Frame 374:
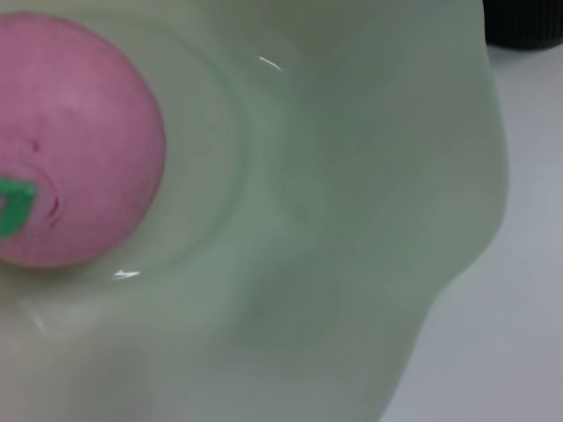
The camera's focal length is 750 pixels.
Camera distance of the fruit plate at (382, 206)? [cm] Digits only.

21.4

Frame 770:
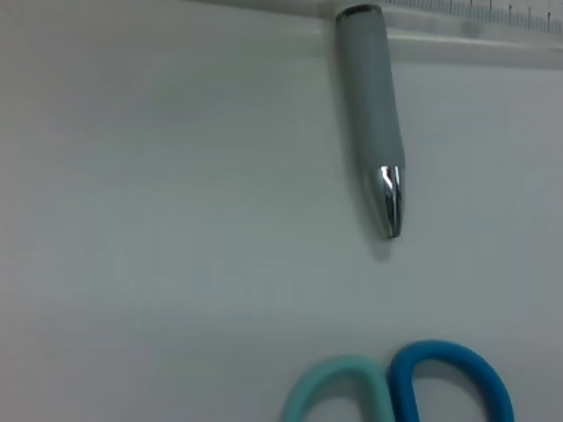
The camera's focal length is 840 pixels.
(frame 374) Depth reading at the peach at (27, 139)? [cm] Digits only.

17.3

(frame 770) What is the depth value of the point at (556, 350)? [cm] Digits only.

20.5

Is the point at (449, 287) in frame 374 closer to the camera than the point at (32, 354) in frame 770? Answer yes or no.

no

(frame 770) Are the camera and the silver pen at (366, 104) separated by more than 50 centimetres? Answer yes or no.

no

